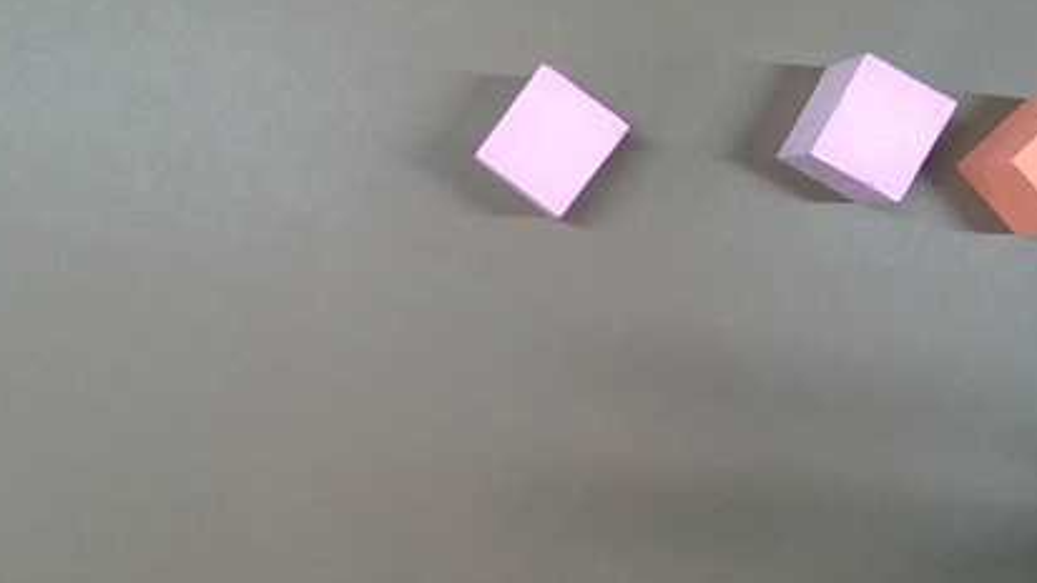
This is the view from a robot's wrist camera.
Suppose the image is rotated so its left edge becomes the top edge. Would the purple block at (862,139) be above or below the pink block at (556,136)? Below
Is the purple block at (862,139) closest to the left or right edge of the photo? Right
